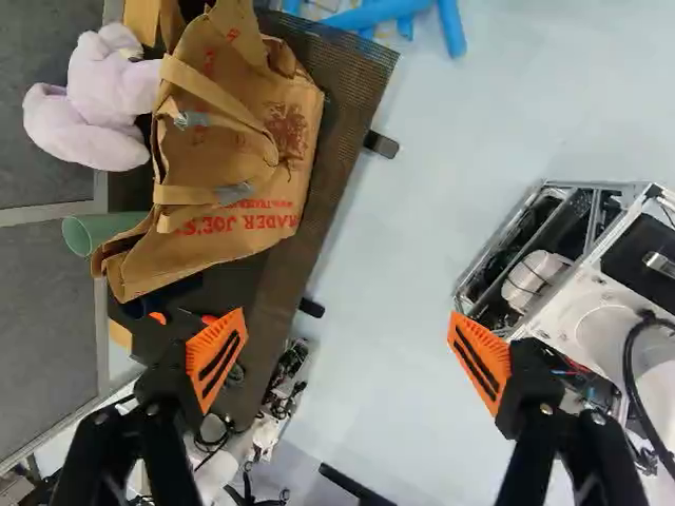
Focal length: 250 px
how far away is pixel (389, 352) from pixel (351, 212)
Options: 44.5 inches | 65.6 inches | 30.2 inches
30.2 inches

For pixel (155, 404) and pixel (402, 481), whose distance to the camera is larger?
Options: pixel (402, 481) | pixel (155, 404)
pixel (402, 481)

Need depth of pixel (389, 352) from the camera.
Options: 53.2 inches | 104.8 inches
53.2 inches

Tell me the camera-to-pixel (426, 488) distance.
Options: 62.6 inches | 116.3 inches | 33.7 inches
62.6 inches

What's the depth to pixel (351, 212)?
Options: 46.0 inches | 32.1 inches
46.0 inches

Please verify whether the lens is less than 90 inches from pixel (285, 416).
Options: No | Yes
Yes

